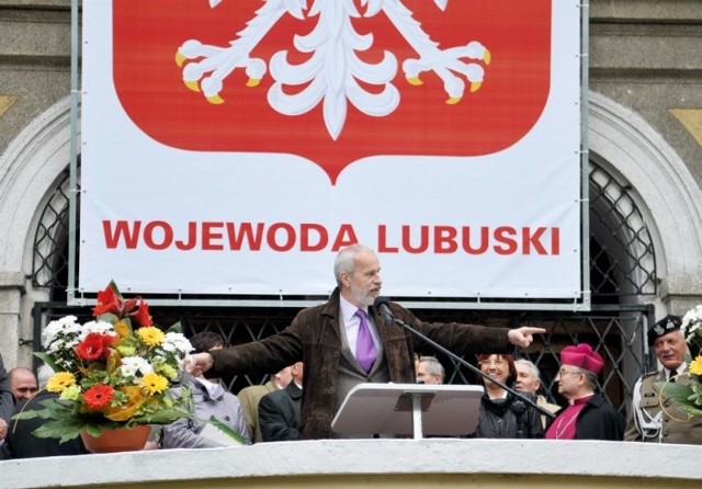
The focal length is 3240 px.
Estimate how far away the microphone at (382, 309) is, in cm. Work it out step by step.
Edges: (380, 296), (387, 323)
Real span across the line of sight ≈ 11.6 cm
Apparent span = √((387 - 380)² + (323 - 296)²) = 28 px
Distance = focal length · real span / apparent span = 3240 · 11.6 / 28 = 1342.3 cm
